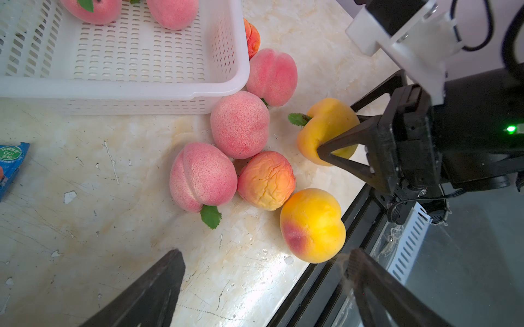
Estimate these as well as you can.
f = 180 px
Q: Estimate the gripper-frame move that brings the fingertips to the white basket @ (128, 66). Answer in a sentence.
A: To touch the white basket, the robot must shift its gripper 19.9 centimetres to the left, 7.8 centimetres up and 23.4 centimetres forward.
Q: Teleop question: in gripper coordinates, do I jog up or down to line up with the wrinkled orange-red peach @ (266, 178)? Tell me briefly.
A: Move the gripper down.
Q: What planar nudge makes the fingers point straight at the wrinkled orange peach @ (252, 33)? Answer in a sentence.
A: Getting the TCP in line with the wrinkled orange peach @ (252, 33) takes 1.8 centimetres to the left and 12.1 centimetres up.
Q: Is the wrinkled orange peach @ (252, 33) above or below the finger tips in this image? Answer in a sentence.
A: In the image, the wrinkled orange peach @ (252, 33) is above the finger tips.
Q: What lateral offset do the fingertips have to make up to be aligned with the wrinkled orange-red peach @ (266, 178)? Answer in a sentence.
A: The lateral shift required before the jaws line up with the wrinkled orange-red peach @ (266, 178) is 0.3 centimetres to the right.
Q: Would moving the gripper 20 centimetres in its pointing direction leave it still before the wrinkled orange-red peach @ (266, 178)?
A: No.
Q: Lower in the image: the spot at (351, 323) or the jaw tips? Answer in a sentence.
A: In the image, the spot at (351, 323) appears lower than the jaw tips.
